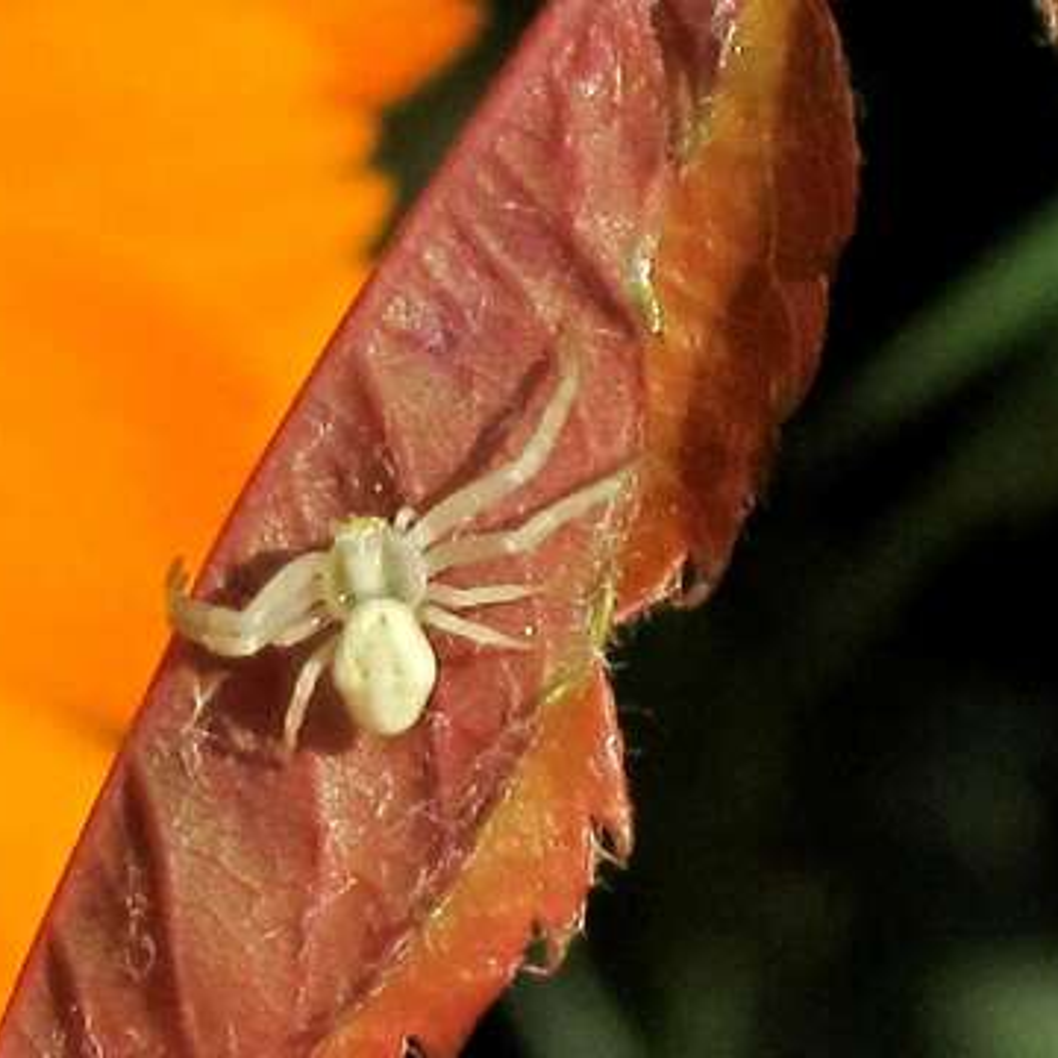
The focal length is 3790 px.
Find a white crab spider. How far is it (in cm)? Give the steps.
Location: (392, 589)
Edge pixels: (216, 653), (621, 471)
Span in the image = √((621 − 216)² + (653 − 471)²) = 444 px
True span ≈ 1.2 cm
Depth = focal length × true span ÷ span in the image = 3790 × 1.2 ÷ 444 = 10.2 cm
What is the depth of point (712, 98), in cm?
9.8
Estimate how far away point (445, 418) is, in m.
0.102
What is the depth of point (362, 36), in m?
0.136
